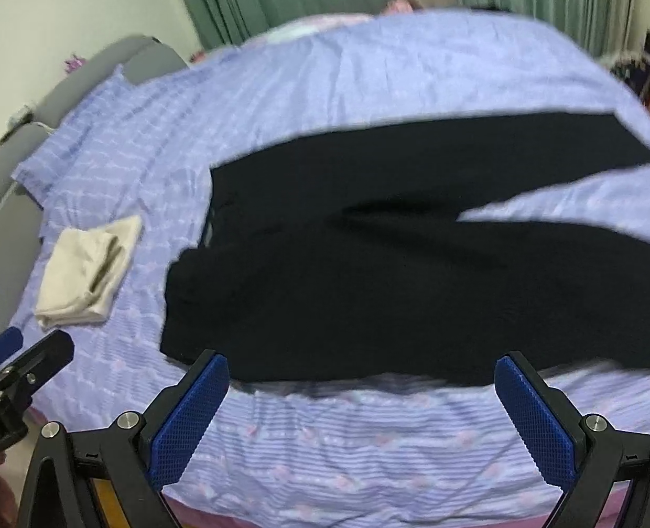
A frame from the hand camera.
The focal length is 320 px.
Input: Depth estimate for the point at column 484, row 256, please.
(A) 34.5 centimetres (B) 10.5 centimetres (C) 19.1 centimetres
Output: (A) 34.5 centimetres
